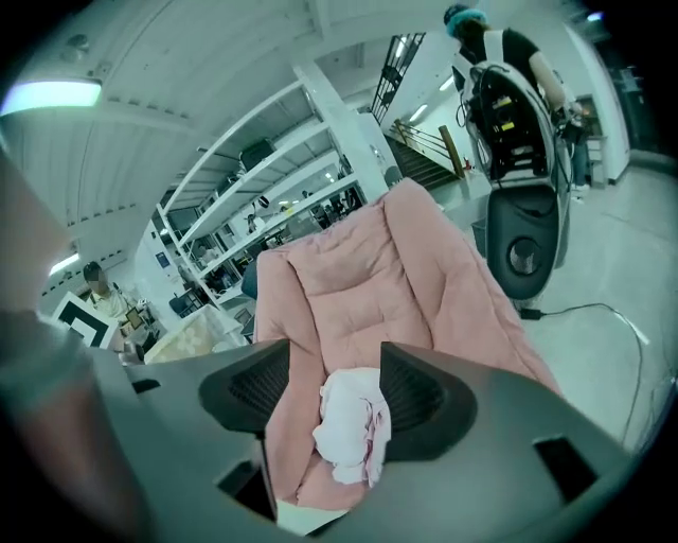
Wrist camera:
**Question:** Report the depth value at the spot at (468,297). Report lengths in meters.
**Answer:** Its depth is about 0.252 m.

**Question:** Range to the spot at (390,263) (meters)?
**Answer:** Close to 0.450 m.

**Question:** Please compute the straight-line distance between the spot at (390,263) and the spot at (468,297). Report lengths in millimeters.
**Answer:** My estimate is 231 mm.

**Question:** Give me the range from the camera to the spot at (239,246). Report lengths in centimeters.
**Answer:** It's roughly 125.9 cm from the lens.

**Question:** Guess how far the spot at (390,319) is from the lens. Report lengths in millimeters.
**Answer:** Roughly 432 mm from the viewpoint.

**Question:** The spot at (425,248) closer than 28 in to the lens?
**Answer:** Yes.

